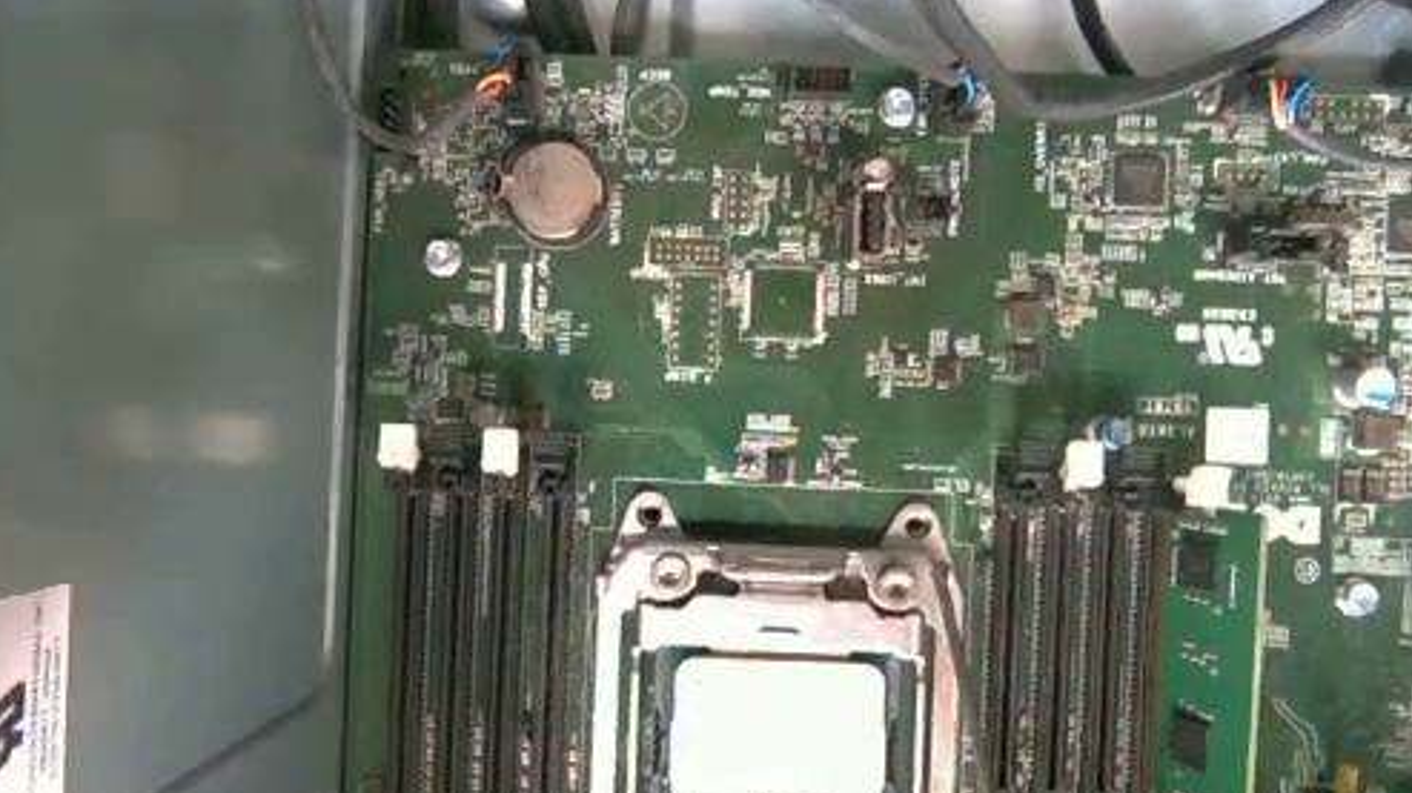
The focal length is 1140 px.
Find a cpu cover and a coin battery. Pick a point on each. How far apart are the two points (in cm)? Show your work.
Cpu cover: pixel (774, 588), depth ≈ 23.3 cm
Coin battery: pixel (551, 184), depth ≈ 23.5 cm
Gap in the image plane ≈ 9.5 cm
Depth gap = 23.5 − 23.3 = 0.2 cm
Total distance = √(gap in the image plane² + depth gap²) = √(9.5² + 0.2²) = 9.5 cm
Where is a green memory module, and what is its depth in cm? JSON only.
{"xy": [1210, 714], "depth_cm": 21.4}
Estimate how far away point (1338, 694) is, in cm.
23.6
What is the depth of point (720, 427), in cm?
24.0
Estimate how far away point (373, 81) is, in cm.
24.0
